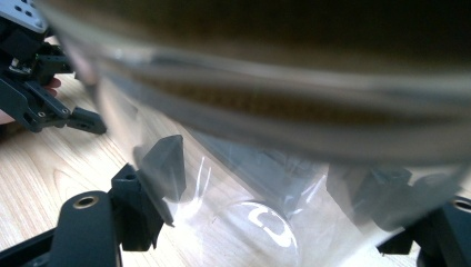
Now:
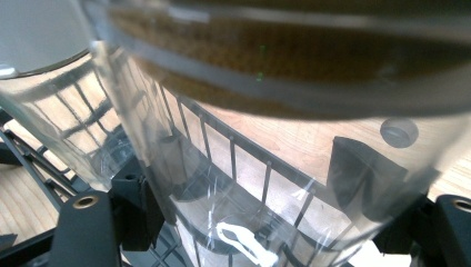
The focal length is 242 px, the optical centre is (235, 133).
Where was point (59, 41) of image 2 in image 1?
out of view
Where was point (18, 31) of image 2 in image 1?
out of view
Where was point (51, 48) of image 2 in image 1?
out of view
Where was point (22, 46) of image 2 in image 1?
out of view
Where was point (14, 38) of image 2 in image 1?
out of view
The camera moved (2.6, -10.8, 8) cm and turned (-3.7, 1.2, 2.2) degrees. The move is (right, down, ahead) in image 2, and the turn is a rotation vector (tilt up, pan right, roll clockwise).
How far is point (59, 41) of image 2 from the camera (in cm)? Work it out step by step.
Same point in image 1: out of view, so can't triangulate
Depth ≈ 8.4 cm
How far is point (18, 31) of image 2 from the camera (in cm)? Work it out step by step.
Same point in image 1: out of view, so can't triangulate
Depth ≈ 7.6 cm
